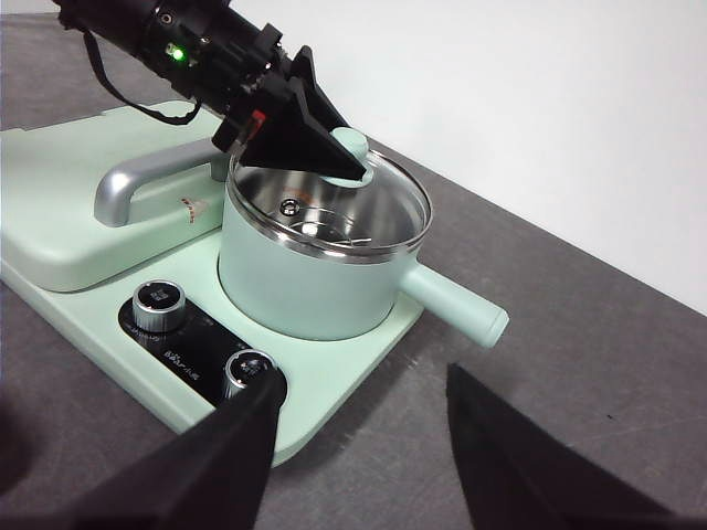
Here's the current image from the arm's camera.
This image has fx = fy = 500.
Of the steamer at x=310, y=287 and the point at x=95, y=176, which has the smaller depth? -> The steamer at x=310, y=287.
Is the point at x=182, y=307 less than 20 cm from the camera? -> no
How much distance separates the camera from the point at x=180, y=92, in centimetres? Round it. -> Maybe 33 cm.
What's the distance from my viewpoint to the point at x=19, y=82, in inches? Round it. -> 25 in.
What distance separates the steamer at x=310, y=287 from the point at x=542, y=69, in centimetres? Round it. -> About 49 cm apart.
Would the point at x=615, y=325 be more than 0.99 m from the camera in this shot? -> no
